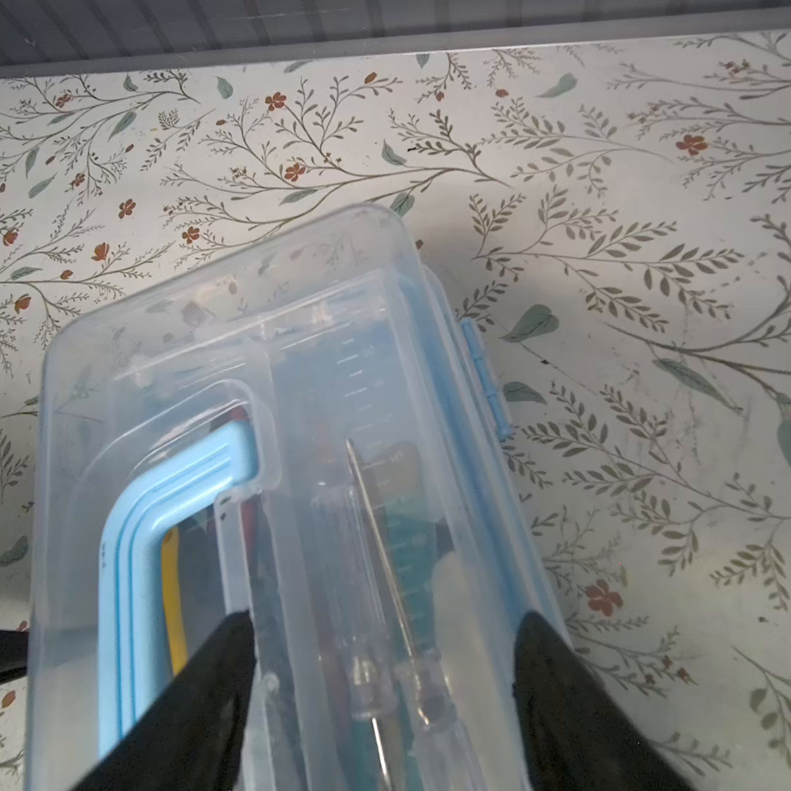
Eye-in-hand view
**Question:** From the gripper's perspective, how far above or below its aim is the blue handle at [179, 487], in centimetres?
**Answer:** up by 0.3 cm

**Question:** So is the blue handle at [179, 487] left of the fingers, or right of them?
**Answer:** left

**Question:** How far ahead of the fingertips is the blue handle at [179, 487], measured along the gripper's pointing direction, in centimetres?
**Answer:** 4.3 cm

